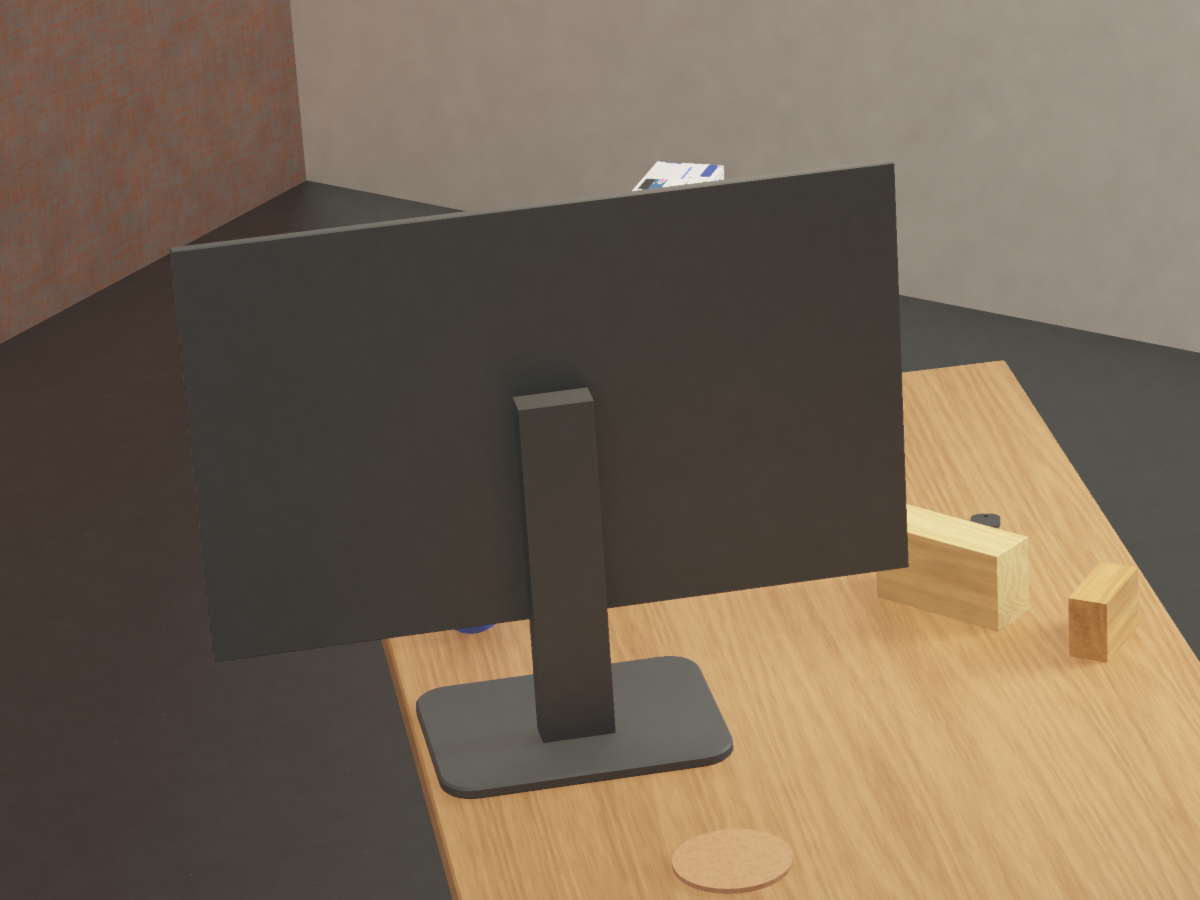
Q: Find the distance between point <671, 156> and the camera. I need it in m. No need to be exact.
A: 6.6 meters from the camera.
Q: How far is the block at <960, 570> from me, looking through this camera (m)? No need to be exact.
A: The camera is 3.5 meters from the block at <960, 570>.
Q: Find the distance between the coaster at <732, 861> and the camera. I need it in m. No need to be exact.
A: The camera is 3.2 meters from the coaster at <732, 861>.
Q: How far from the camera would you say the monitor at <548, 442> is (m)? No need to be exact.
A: The depth is 3.2 meters.
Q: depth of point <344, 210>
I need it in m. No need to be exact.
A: 6.9 meters.
